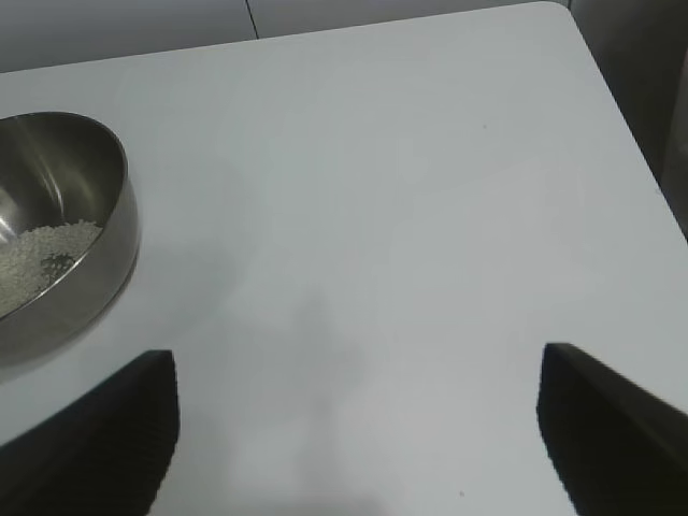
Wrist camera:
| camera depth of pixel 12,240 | 475 mm. |
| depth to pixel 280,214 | 465 mm. |
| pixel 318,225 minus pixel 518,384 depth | 106 mm. |
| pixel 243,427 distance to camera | 351 mm. |
